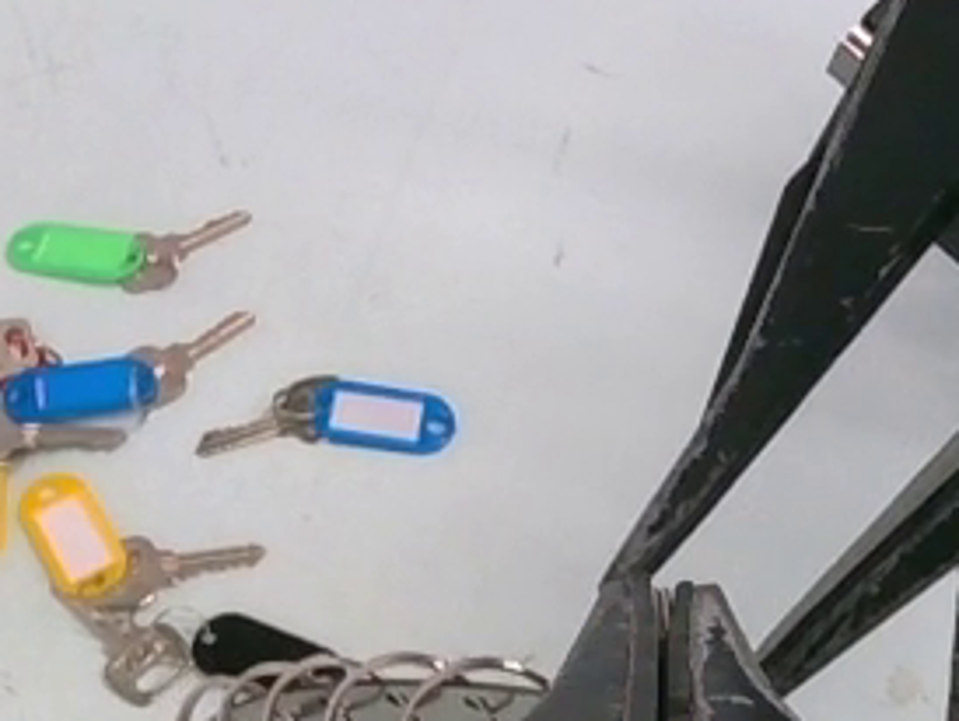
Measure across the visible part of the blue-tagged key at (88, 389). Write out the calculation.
Actual span ≈ 4.9 cm
Opposite edges: (5, 401), (158, 380)
Span in the image = √((158 − 5)² + (401 − 380)²) = 154 px
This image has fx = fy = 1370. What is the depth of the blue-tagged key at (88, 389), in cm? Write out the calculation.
Depth = focal length × actual span ÷ span in the image = 1370 × 4.9 ÷ 154 = 43.6 cm
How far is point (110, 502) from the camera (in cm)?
44.1
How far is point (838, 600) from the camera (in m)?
0.180
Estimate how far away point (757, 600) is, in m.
0.455
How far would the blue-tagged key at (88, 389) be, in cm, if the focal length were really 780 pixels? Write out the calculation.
Depth = focal length × actual span ÷ span in the image = 780 × 4.9 ÷ 154 = 24.8 cm
